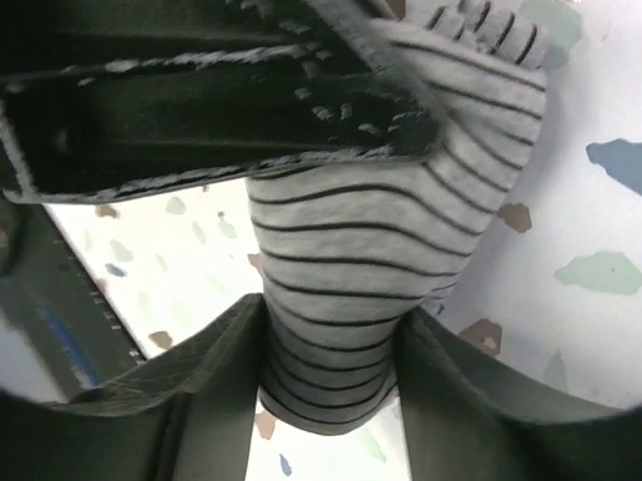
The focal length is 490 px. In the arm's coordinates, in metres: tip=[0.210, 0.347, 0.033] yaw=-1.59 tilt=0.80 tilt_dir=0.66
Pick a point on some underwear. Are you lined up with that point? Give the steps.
Underwear: pixel (358, 238)
Where the gripper would land if lowered vertically: (325, 303)
Error right in the picture ≈ 0.027 m
Error up in the picture ≈ 0.031 m
Picture right, in the arm's axes = (cos(yaw), sin(yaw)) = (cos(-1.59), sin(-1.59)) = (-0.019, -1.000)
Picture up, in the arm's axes = (-sin(yaw), cos(yaw)) = (1.000, -0.019)
Move = error right × picture right + error up × picture up = 0.027 × (-0.019, -1.000) + 0.031 × (1.000, -0.019) = (0.030, -0.028) m
New position = tip + move = (0.210, 0.347) + (0.030, -0.028) = (0.240, 0.319) m
Distance to move = √(0.030² + (-0.028)²) = 0.041 m
Lined up (within 0.02 m)? 0.041 ≥ 0.02, so no
